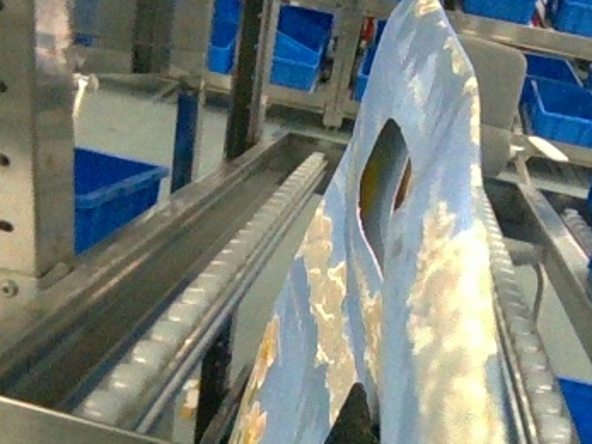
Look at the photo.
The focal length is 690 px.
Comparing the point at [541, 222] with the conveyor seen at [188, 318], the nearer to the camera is the conveyor seen at [188, 318].
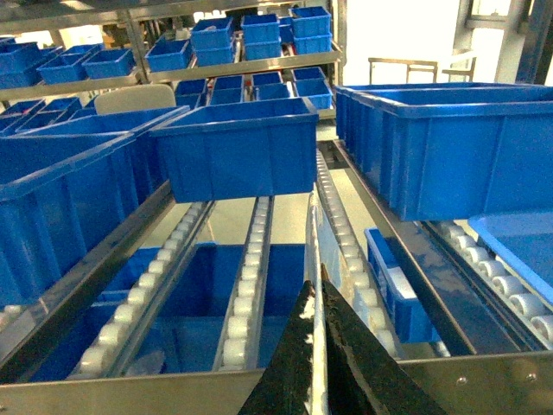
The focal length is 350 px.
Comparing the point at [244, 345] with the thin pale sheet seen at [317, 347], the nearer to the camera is the thin pale sheet seen at [317, 347].
